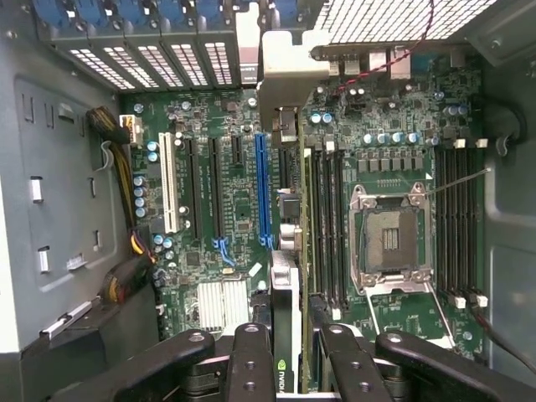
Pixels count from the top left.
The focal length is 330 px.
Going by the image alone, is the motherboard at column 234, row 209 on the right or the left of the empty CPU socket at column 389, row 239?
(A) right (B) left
B
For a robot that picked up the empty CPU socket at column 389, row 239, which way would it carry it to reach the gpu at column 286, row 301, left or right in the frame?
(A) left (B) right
A
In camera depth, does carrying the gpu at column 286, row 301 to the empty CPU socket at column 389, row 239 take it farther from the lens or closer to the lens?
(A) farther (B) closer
A
